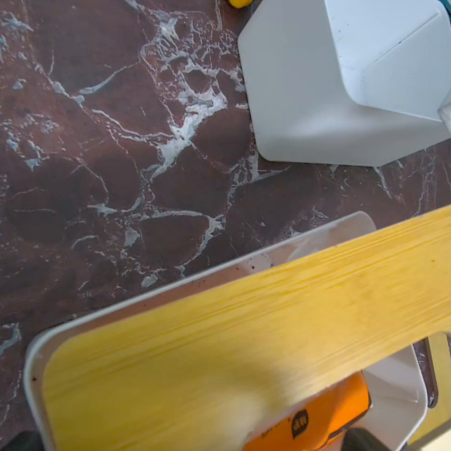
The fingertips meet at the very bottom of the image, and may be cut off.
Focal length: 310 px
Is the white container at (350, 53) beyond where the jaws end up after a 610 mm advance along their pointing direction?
No

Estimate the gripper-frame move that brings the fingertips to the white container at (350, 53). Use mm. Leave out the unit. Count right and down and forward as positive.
[183, -127, 364]

